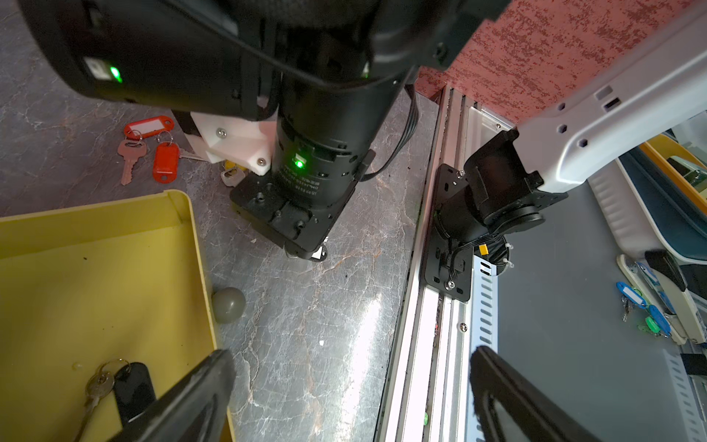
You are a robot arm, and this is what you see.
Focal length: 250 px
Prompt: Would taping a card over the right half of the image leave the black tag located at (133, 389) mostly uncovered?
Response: yes

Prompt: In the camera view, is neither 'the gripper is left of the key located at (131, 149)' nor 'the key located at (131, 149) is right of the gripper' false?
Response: no

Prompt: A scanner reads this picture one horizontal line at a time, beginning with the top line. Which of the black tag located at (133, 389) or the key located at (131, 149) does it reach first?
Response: the key

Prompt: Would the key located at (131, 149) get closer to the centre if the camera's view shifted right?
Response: no

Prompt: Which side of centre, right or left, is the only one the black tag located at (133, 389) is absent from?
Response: right

